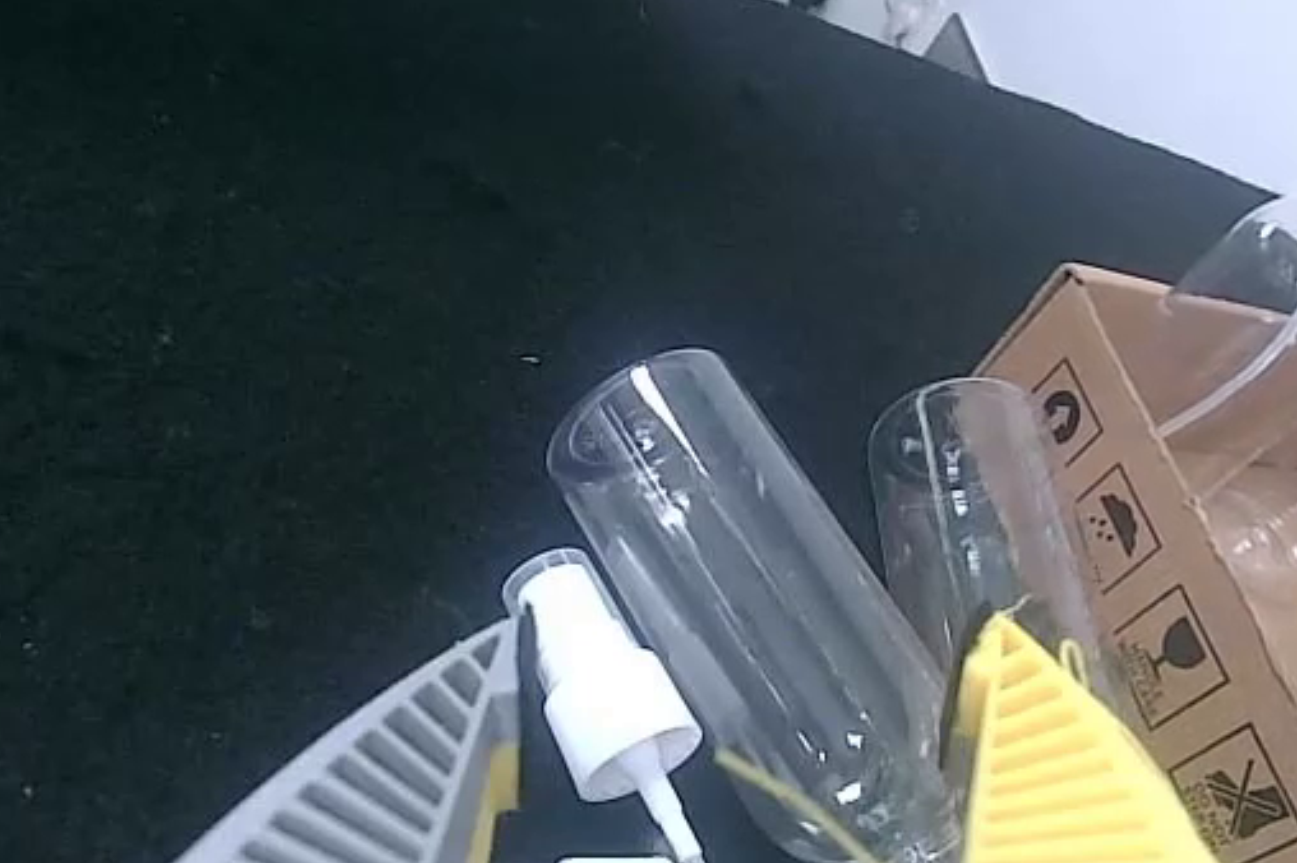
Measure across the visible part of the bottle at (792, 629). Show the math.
True size ≈ 4.0 cm
Opposite edges: (687, 700), (874, 575)
Apparent size = sqrt((874 - 687)^2 + (700 - 575)^2) = 225 px
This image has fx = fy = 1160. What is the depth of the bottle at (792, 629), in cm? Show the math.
Distance = focal length * true size / apparent size = 1160 * 4.0 / 225 = 20.6 cm
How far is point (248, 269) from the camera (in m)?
0.24
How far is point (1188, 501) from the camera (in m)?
0.24
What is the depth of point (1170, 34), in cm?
113.4
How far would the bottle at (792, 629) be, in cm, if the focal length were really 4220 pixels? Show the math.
Distance = focal length * true size / apparent size = 4220 * 4.0 / 225 = 75.0 cm
